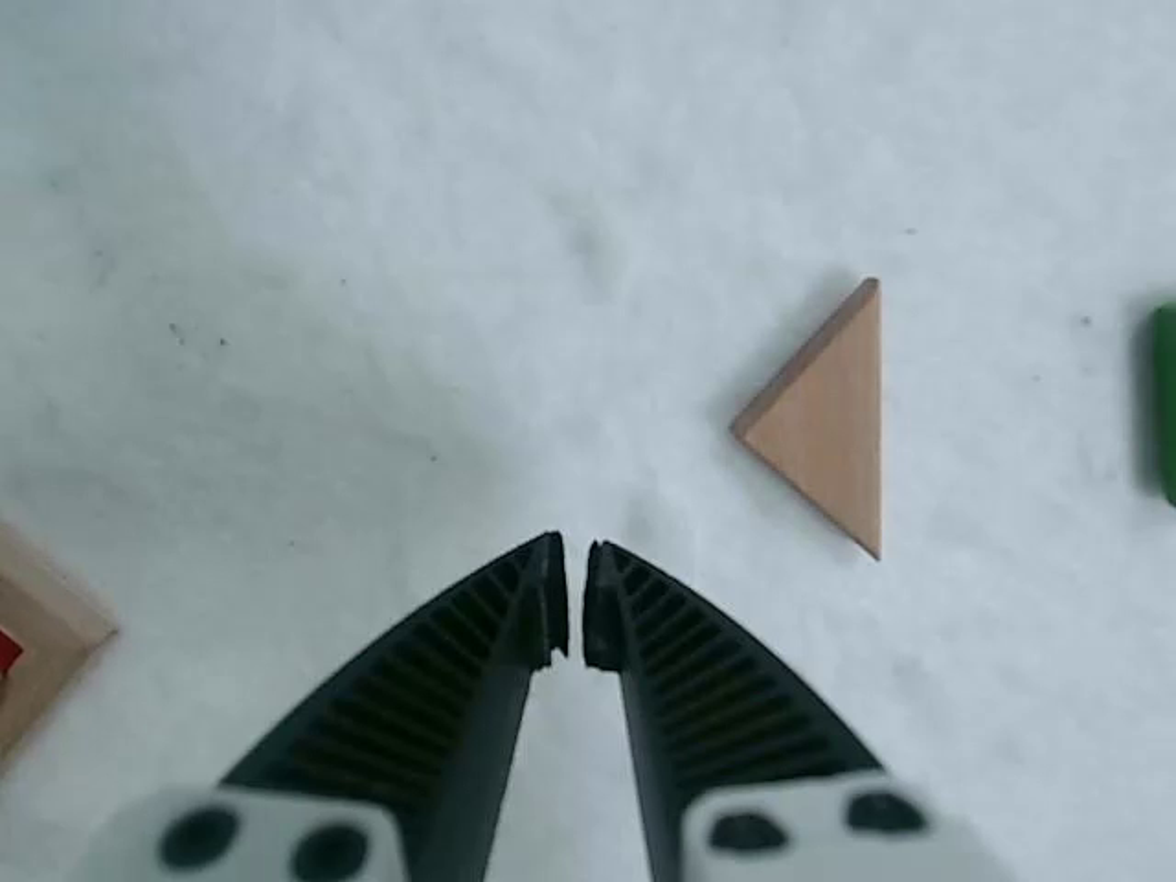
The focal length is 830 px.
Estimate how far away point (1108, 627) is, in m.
0.151
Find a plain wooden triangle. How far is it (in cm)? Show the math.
Pixel: (827, 421)
Endpoints: (735, 418), (881, 418)
Apparent size = 881 − 735 = 146 px
True size ≈ 2.4 cm
Depth = focal length × true size ÷ apparent size = 830 × 2.4 ÷ 146 = 13.6 cm
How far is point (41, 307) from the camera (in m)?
0.149
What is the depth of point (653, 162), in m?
0.137
